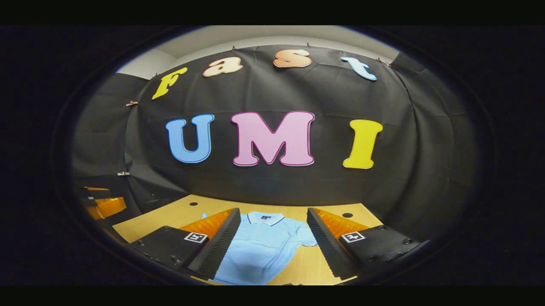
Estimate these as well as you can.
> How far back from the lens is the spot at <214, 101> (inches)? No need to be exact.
18 in
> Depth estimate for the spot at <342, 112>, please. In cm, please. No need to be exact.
43 cm
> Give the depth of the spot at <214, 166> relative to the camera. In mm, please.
596 mm
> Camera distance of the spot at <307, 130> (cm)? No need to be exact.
48 cm
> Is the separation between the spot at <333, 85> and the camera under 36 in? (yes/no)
yes
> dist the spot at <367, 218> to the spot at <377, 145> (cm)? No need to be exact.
43 cm
